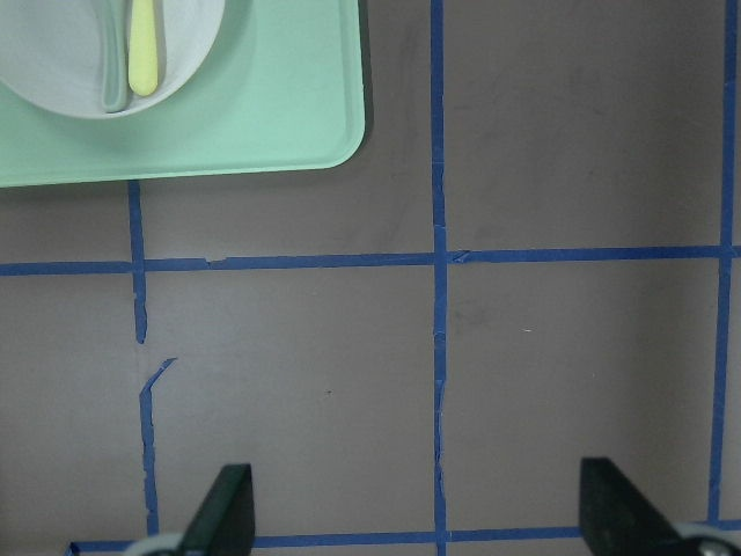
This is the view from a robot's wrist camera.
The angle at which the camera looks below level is 85 deg.
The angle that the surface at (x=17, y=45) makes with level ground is 8 deg.
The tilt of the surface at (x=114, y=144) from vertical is 88 deg.
